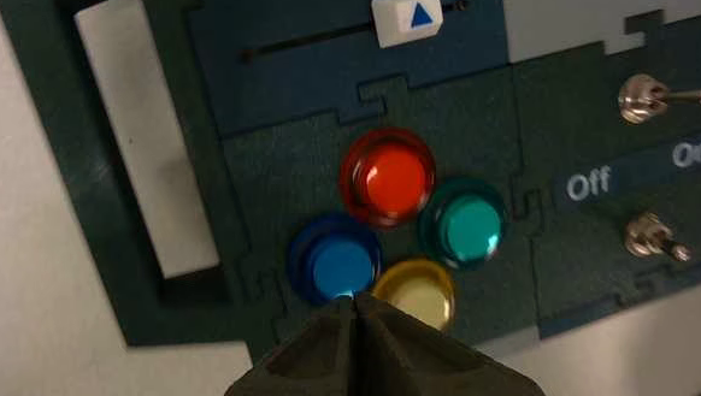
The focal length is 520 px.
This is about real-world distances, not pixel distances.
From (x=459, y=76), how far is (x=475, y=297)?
80 millimetres

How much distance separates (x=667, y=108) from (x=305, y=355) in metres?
0.176

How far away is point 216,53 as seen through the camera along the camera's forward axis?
0.151 m

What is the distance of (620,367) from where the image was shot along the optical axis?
34.1cm

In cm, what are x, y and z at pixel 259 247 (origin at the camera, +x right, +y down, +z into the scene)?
(-2.9, 1.6, 16.6)

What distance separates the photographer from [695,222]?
217mm

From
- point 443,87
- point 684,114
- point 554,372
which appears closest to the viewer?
point 443,87

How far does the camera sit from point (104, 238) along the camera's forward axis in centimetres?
15.2

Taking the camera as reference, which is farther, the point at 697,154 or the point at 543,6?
the point at 697,154

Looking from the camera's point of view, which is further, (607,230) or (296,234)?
(607,230)

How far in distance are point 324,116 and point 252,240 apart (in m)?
0.045

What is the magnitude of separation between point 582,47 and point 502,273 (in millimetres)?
83

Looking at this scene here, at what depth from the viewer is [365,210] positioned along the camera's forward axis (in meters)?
0.170

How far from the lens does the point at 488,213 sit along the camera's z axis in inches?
6.99

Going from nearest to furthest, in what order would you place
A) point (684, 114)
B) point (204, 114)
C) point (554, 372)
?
point (204, 114) → point (684, 114) → point (554, 372)

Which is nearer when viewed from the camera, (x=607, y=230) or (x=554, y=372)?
(x=607, y=230)

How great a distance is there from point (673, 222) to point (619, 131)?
4.8 cm

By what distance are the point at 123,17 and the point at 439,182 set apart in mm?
149

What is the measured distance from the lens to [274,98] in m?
0.158

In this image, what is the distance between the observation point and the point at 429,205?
179mm

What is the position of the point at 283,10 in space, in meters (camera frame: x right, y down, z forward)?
(-0.020, -0.055, 0.154)

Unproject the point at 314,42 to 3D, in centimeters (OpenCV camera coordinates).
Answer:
(-1.1, -4.6, 15.9)

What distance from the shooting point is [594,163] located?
0.197m
